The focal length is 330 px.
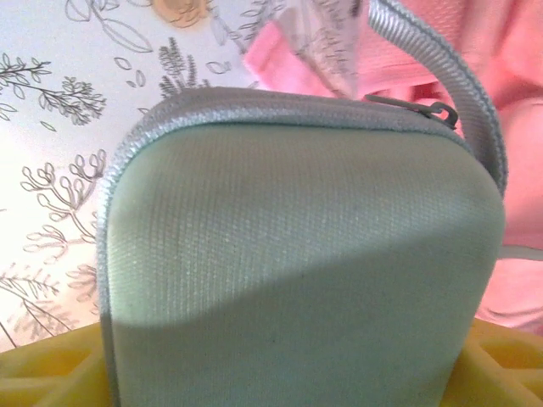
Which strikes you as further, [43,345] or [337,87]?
[337,87]

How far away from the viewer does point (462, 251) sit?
0.055 m

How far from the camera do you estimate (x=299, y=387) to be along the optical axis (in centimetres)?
5.8

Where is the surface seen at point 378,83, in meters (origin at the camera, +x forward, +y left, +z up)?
(0.164, -0.052, 0.060)

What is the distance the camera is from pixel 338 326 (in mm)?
55

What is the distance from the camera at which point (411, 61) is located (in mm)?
159

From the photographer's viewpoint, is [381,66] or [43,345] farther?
[381,66]

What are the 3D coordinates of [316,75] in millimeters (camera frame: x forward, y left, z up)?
(190, -24, 75)

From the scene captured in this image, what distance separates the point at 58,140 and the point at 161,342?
12.2cm

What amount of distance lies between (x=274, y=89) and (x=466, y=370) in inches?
6.05

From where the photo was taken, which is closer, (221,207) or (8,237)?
(221,207)

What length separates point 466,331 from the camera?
0.061 meters

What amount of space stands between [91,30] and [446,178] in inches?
5.75

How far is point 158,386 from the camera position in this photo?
5.3 cm

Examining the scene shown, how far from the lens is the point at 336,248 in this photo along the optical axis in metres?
0.050

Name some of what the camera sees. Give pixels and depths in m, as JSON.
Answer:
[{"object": "case", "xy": [297, 254], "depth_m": 0.050}]

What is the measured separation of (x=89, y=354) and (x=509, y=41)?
225 mm

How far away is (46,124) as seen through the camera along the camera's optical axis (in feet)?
0.437
